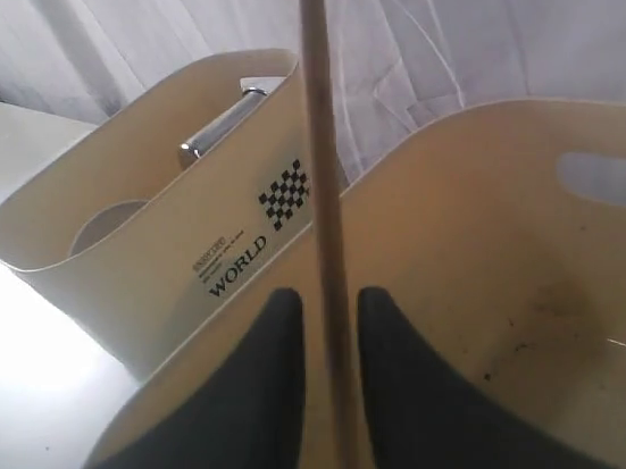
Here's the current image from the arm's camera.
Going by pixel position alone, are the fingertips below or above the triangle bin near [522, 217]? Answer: below
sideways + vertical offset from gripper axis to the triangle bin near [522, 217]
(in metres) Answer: right by 0.123, then down by 0.064
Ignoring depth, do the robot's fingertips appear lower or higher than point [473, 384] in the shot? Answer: higher
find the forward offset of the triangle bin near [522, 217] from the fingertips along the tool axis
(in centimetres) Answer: 19.9
